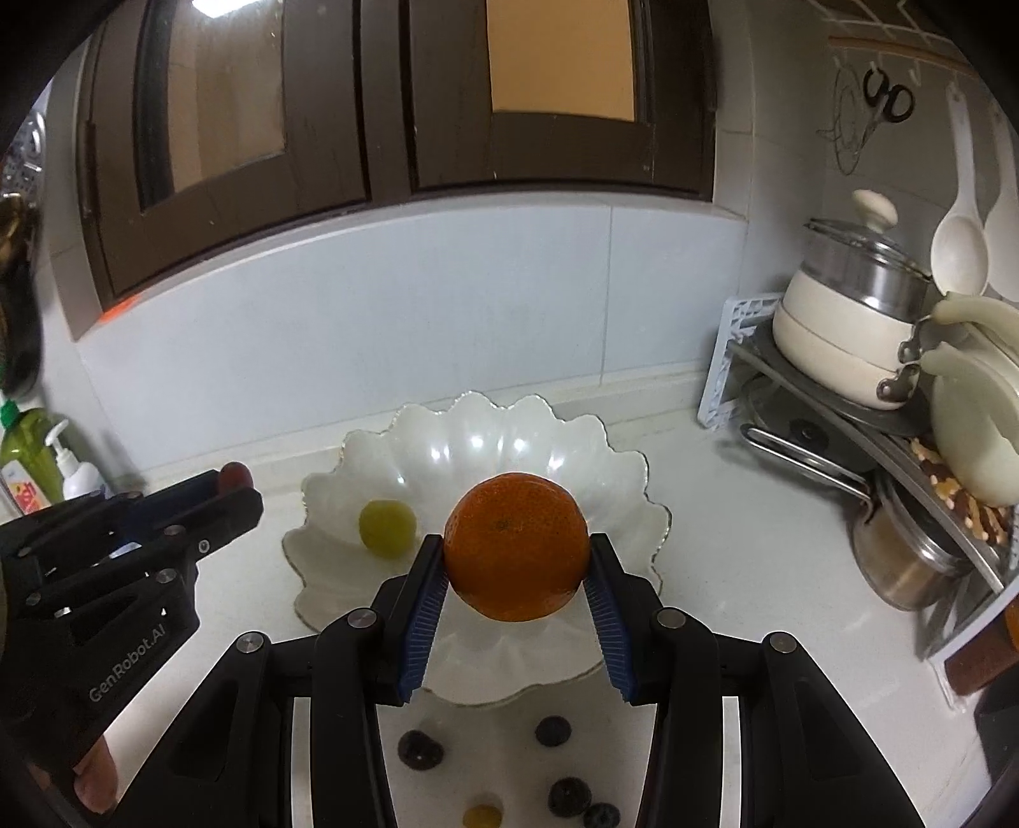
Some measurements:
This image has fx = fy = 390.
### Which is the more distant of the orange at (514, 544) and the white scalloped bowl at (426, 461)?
I think the white scalloped bowl.

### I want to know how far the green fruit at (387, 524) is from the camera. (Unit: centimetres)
It's roughly 29.3 cm from the lens.

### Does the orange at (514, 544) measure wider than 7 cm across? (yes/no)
no

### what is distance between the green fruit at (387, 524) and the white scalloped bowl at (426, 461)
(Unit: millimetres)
~93 mm

